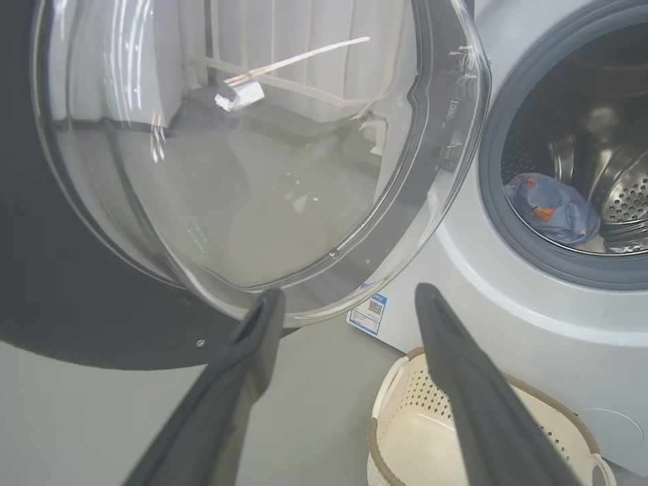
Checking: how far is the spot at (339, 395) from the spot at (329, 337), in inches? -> approximately 4.5 in
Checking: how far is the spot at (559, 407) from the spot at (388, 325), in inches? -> approximately 11.0 in
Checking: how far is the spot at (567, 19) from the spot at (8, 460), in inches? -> approximately 30.9 in
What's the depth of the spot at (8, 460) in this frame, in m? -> approximately 0.414 m
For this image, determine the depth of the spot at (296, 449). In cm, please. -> approximately 46.7 cm
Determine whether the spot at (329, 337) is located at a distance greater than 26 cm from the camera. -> yes
